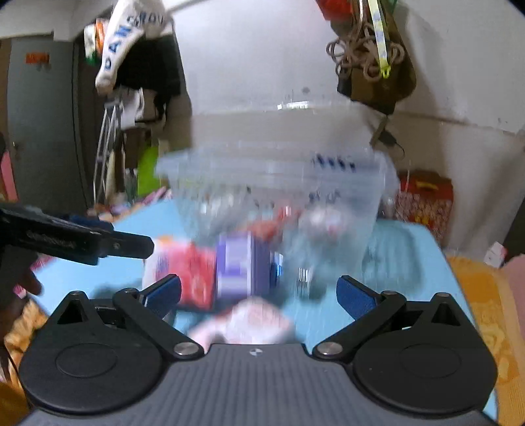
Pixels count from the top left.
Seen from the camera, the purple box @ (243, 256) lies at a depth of twenty centimetres.
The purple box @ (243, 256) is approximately five centimetres in width.
